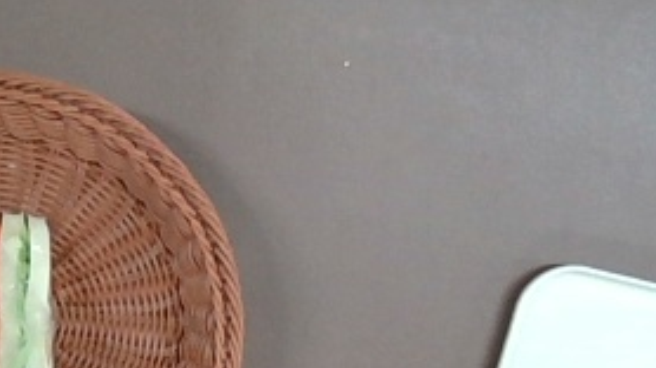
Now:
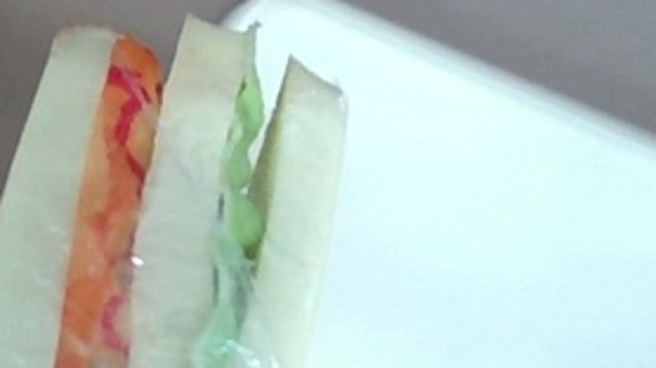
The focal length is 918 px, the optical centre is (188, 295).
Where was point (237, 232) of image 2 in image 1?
out of view
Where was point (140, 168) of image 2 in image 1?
out of view
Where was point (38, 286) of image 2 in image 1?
out of view
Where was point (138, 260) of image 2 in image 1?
out of view
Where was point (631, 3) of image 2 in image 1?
out of view
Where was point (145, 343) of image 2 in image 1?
out of view
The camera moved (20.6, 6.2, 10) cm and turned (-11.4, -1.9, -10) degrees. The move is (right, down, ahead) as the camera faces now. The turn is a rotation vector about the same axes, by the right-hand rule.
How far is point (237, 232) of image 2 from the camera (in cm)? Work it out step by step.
In image 1: out of view, so can't triangulate
Depth ≈ 11.3 cm
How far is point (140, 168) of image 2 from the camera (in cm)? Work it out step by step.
In image 1: out of view, so can't triangulate
Depth ≈ 11.8 cm
